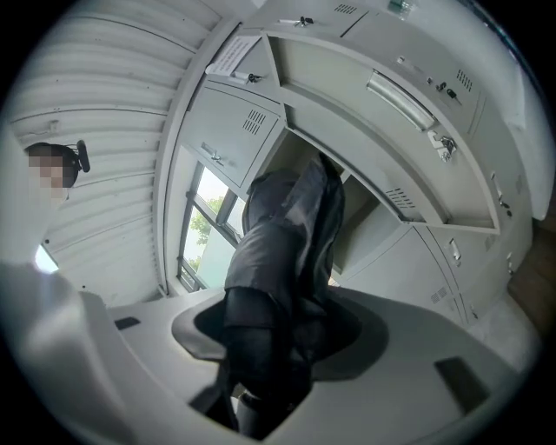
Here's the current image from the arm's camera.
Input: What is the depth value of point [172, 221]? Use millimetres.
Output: roughly 1717 mm
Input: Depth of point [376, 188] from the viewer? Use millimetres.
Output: roughly 277 mm
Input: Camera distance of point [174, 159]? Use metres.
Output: roughly 1.174 m
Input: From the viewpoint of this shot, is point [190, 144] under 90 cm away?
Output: yes
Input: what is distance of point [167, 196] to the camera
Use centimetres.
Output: roughly 143.9 cm
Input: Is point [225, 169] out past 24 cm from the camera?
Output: yes
